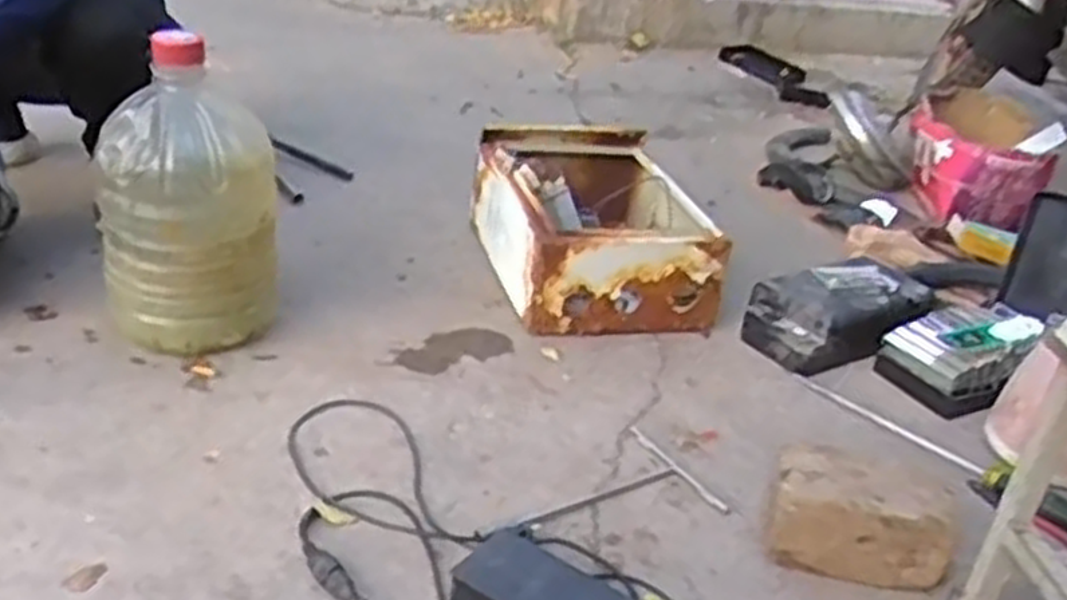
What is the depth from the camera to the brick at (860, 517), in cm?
115.8
